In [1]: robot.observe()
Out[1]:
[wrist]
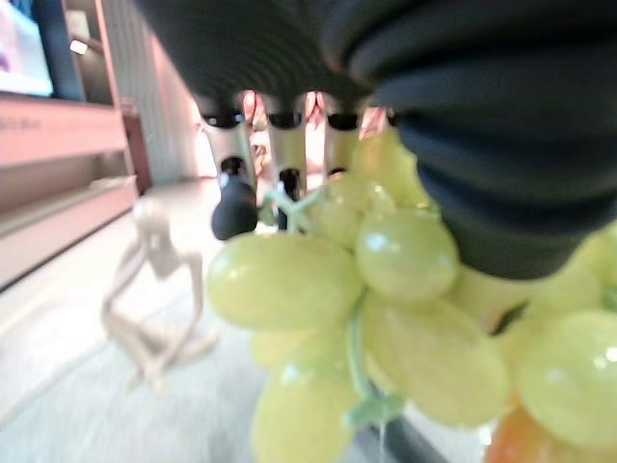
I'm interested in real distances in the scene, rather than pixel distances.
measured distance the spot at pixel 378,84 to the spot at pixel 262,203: 8.1 cm
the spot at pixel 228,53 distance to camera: 7.6 cm
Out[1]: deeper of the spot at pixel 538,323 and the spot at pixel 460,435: The spot at pixel 460,435
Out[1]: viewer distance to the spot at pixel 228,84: 8.9 cm
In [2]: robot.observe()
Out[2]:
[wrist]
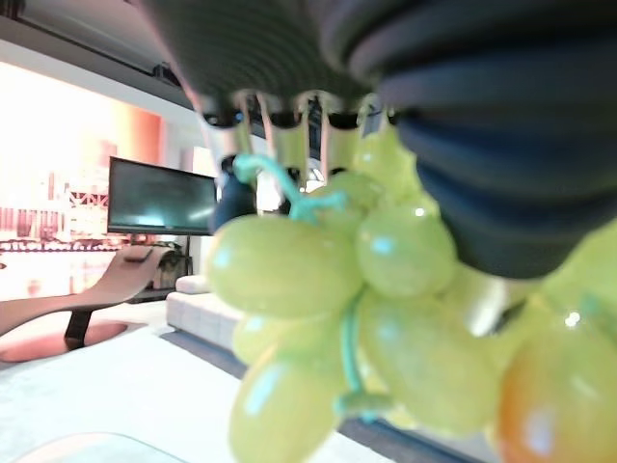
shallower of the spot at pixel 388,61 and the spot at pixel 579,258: The spot at pixel 388,61
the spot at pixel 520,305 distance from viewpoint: 6.4 cm
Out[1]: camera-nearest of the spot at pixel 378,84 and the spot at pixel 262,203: The spot at pixel 378,84
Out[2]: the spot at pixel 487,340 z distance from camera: 6.4 cm
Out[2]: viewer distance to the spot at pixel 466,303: 6.2 cm
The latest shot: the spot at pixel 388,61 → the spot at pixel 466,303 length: 4.8 cm
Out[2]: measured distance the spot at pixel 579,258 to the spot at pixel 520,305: 2.0 cm
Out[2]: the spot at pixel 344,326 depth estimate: 6.6 cm
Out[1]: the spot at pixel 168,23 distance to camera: 6.4 cm
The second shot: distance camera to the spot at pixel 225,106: 7.6 cm
